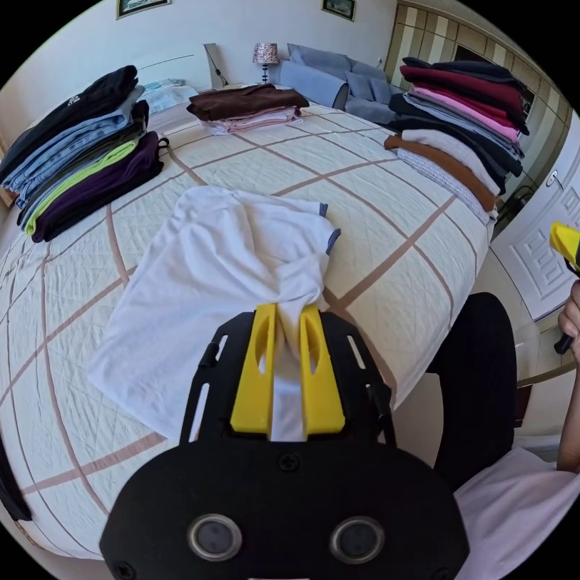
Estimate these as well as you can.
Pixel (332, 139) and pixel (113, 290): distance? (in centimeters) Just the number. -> 64.9
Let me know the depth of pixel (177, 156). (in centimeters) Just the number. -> 41.2
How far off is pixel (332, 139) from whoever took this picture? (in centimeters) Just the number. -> 49.9
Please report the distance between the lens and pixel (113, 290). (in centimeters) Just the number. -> 21.1
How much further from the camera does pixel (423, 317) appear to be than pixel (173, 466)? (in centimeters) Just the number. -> 20.5
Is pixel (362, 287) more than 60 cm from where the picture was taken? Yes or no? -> no
